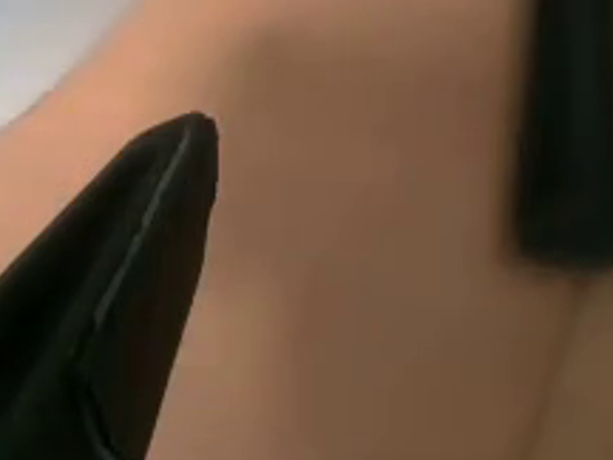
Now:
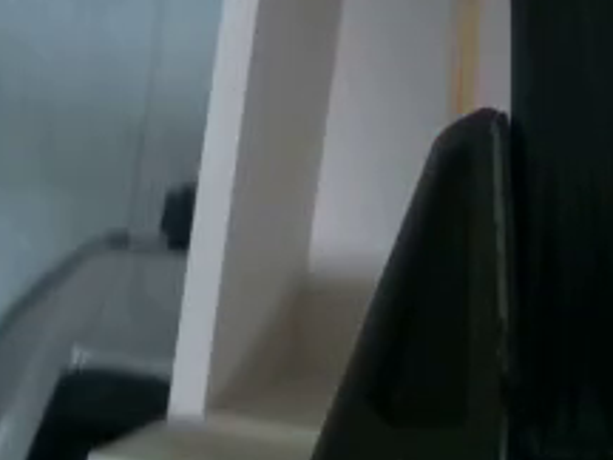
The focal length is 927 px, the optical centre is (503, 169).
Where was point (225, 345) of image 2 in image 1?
out of view
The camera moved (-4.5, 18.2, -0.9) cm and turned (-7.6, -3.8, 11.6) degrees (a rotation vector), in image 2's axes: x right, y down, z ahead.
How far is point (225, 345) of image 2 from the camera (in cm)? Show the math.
Match in image 1: out of view, so can't triangulate
Depth by eye ~ 47.9 cm
